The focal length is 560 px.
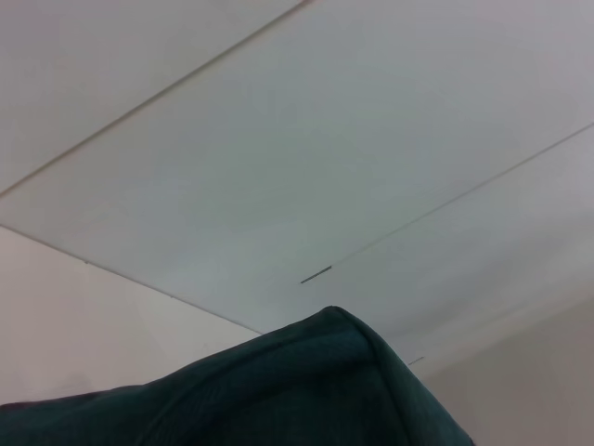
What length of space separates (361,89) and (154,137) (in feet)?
0.504

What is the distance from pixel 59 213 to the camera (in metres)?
0.410

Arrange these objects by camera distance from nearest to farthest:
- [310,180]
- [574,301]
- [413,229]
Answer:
[310,180] → [413,229] → [574,301]

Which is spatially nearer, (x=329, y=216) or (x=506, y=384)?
(x=329, y=216)

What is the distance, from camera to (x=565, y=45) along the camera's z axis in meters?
0.470

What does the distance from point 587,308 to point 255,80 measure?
4.891 feet

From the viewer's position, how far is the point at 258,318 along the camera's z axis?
2.415ft

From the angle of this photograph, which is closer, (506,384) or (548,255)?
(548,255)

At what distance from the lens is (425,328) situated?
1.119m

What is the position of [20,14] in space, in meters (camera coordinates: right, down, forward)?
(-0.130, -0.102, 0.276)

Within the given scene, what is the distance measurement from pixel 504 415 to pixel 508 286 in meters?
0.628

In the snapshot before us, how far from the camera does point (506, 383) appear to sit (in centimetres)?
156.9

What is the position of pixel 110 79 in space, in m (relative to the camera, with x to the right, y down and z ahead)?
(-0.103, -0.084, 0.326)

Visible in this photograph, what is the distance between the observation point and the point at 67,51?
0.302 meters

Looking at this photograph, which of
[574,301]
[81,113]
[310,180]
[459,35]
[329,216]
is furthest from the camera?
[574,301]

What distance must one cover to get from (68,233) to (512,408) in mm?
1432

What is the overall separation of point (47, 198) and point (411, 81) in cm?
27.7

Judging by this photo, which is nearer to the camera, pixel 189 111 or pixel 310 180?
pixel 189 111

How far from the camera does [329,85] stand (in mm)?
399

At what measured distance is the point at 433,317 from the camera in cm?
107.3

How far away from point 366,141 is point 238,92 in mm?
146

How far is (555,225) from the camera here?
0.868m

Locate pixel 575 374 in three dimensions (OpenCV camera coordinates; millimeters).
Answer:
(755, 395, 1514)
